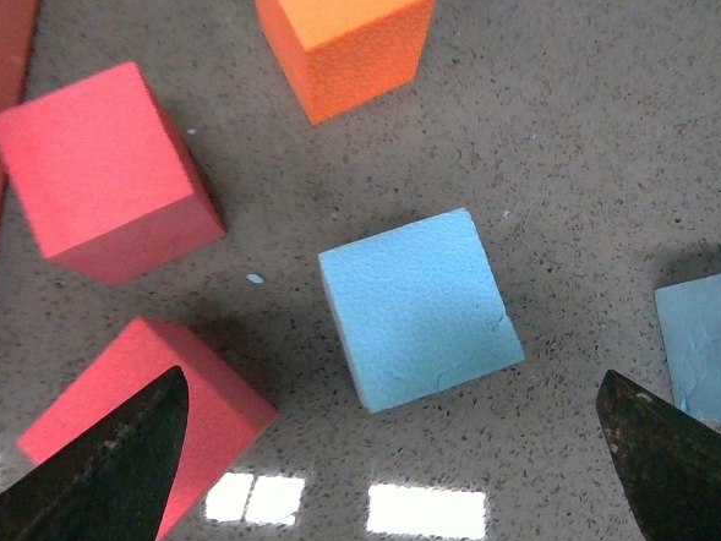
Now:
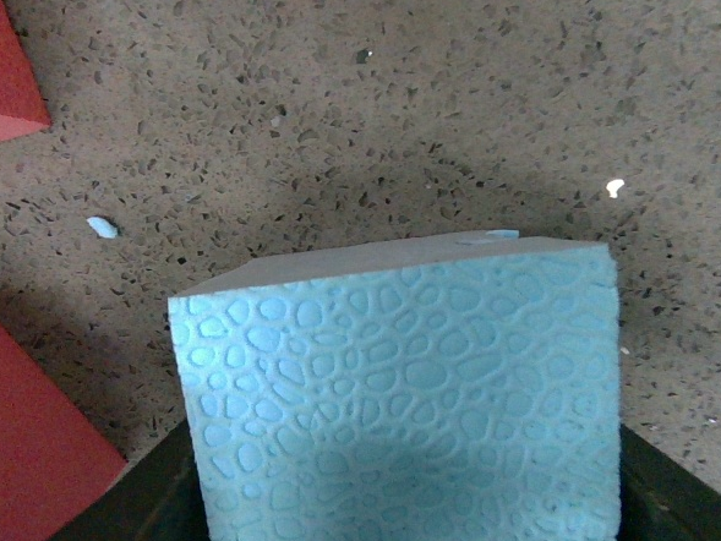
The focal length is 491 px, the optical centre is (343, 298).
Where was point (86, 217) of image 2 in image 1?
[246, 275]
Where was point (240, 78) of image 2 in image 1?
[315, 198]
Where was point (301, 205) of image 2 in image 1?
hidden
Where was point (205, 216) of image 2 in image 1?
[306, 264]
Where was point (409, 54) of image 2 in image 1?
[394, 174]
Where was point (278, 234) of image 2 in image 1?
hidden
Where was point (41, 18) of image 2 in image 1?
[218, 188]
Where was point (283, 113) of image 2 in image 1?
[338, 210]
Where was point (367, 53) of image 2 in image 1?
[374, 177]
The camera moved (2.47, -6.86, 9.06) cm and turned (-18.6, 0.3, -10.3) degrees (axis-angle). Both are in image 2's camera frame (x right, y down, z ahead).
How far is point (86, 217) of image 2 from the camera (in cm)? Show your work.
Match in image 1: (246, 275)
Lens distortion: small
Corrected for the turn = (246, 275) rotated by (18.6, -0.3, 10.3) degrees = (257, 88)
Shift in x = 257 - 86 = 171 px
Pixels from centre = 257 - 343 = -86 px
Depth = (focal length * move right - pixels from centre * move ahead) / shift = (491 * 2.47 - (-86) * 9.06) / 171 = (1212.77 - (-779.16)) / 171 = 1991.93 / 171 = 11.6 cm
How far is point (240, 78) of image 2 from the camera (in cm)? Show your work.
Match in image 1: (315, 198)
Lens distortion: small
Corrected for the turn = (315, 198) rotated by (18.6, -0.3, 10.3) degrees = (345, 10)
Shift in x = 345 - 240 = 105 px
Pixels from centre = 345 - 343 = 2 px
Depth = (focal length * move right - pixels from centre * move ahead) / shift = (491 * 2.47 - 2 * 9.06) / 105 = (1212.77 - 18.12) / 105 = 1194.65 / 105 = 11.4 cm
